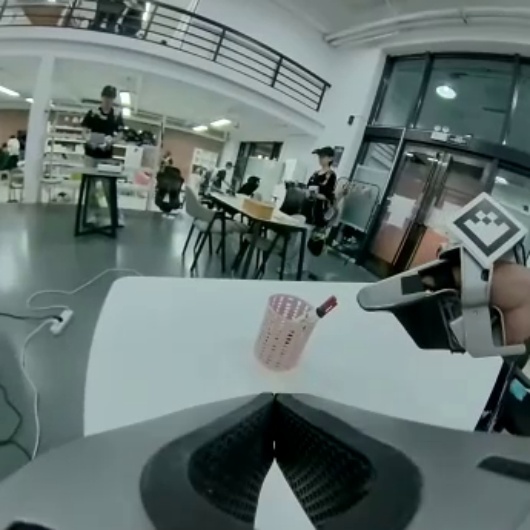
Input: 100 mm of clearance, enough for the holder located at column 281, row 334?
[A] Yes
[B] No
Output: [A] Yes
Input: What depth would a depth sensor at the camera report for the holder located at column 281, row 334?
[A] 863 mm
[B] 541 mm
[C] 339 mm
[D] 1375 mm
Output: [C] 339 mm
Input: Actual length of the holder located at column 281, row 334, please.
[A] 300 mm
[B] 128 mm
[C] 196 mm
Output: [B] 128 mm
